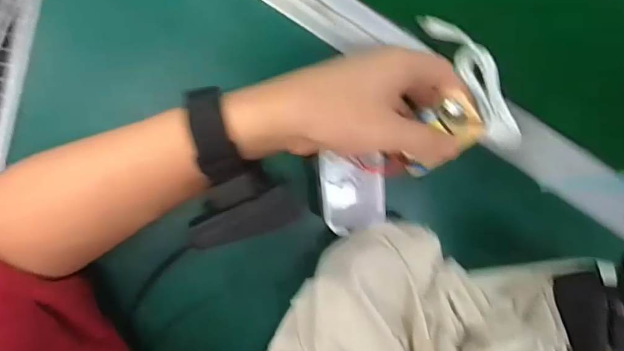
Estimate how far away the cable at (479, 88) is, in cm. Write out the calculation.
Edges: (443, 19), (513, 147)
Actual size ~ 11.6 cm
Apparent size = sqrt((513 - 443)**2 + (147 - 19)**2) = 146 px
Focal length ~ 470 px
Distance = focal length * actual size / apparent size = 470 * 11.6 / 146 = 37.3 cm
